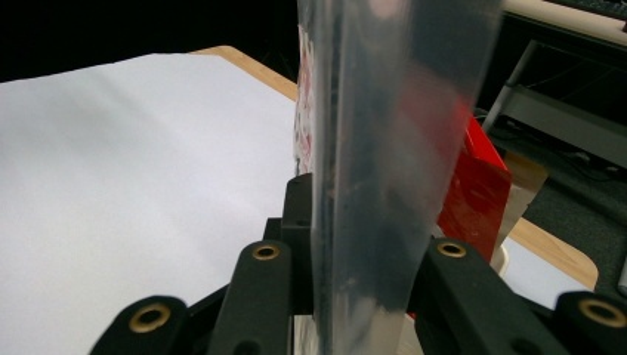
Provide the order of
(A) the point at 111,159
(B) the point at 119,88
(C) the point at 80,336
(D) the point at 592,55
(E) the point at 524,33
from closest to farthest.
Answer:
(C) the point at 80,336 < (A) the point at 111,159 < (B) the point at 119,88 < (D) the point at 592,55 < (E) the point at 524,33

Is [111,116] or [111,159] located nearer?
[111,159]

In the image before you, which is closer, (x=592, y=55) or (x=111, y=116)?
(x=111, y=116)

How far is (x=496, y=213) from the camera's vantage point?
0.155 meters

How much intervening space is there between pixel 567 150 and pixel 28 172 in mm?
2253

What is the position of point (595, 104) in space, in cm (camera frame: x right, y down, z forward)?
(127.8, -33.1, 144.6)

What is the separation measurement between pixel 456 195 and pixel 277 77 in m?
0.555

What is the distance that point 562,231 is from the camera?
135.4 centimetres

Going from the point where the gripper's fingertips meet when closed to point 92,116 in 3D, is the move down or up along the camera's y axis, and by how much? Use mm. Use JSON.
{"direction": "up", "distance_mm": 95}

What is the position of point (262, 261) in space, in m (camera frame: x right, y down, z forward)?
(-0.011, 0.019, 0.072)

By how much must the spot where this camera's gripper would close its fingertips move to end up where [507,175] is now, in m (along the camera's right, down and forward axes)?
(0.080, -0.007, 0.034)

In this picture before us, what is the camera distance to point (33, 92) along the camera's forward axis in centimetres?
48.8

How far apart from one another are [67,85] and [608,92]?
1.926m

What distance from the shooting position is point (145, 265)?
305mm

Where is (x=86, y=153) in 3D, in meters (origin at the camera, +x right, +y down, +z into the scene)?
(-0.287, -0.031, 0.405)

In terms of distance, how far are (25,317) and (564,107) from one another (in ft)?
5.937

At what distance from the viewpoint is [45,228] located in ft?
1.052

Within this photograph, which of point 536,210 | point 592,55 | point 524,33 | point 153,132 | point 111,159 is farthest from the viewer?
point 536,210

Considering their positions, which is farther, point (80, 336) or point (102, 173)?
point (102, 173)

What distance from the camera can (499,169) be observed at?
0.148m

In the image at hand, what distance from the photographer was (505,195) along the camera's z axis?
15.0 cm

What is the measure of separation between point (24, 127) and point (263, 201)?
0.343m

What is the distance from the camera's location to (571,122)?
1399 mm

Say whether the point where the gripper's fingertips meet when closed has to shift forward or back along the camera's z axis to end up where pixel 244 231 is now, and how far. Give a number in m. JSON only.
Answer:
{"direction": "forward", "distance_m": 0.235}

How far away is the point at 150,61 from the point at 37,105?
206 mm

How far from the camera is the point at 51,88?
1.650 feet

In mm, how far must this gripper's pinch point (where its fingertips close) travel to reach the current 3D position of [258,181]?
305
